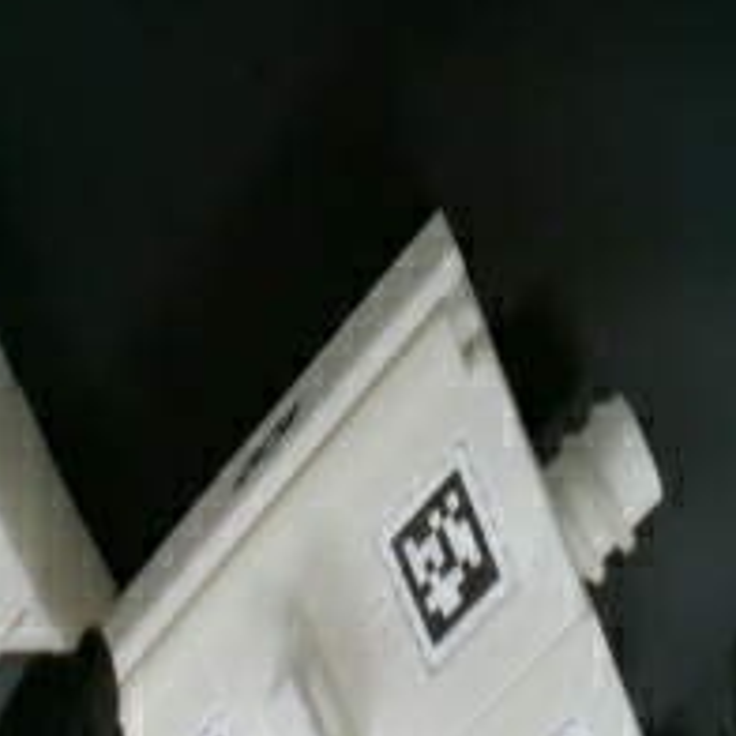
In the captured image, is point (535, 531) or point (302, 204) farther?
point (302, 204)

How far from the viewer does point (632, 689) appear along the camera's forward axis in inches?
8.22

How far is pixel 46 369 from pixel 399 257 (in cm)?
12.1

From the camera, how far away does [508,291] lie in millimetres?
193

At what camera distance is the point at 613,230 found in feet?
0.618

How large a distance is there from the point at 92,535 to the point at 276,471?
10.2 centimetres

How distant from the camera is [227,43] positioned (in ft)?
0.617

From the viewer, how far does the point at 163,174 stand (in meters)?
0.195

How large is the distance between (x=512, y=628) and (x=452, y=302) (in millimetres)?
49

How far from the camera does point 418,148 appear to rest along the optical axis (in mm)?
189

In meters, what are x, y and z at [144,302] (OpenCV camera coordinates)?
(-0.074, -0.012, 0.201)

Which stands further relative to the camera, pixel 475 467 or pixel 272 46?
pixel 272 46

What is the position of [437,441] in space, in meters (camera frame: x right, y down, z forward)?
(0.017, 0.010, 0.141)

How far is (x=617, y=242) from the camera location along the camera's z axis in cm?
18.9

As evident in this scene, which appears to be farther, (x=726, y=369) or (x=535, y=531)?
(x=726, y=369)

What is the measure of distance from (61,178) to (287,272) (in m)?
0.074

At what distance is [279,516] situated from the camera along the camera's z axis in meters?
0.147

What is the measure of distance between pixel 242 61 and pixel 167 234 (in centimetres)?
4.0

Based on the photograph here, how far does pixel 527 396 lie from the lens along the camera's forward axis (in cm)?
19.7

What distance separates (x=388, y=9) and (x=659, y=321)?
0.104 meters

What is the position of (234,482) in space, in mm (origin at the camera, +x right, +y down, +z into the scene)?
(-38, 18, 170)
